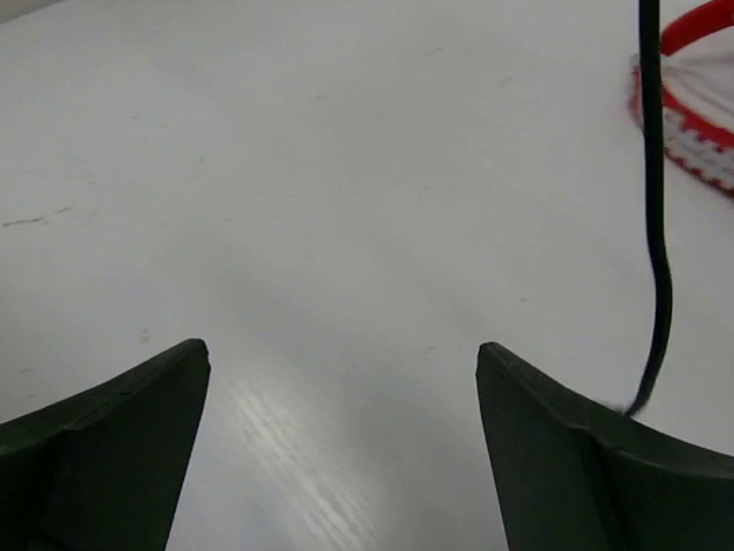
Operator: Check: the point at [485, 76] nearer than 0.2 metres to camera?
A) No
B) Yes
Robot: A)
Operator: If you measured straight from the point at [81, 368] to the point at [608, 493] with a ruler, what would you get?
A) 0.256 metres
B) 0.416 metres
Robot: A)
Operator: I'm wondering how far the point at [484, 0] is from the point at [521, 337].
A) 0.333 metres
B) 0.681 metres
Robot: A)
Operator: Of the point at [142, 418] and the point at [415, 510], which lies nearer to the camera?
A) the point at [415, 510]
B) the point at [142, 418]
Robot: B)
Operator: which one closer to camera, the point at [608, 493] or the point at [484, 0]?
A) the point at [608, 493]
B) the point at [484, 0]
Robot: A)
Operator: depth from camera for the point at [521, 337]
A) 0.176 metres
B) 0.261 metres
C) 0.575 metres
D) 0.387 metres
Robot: B)
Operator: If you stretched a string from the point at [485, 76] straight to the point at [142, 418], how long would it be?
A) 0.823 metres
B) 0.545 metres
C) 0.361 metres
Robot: C)
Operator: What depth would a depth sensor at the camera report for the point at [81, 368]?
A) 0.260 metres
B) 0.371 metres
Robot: A)
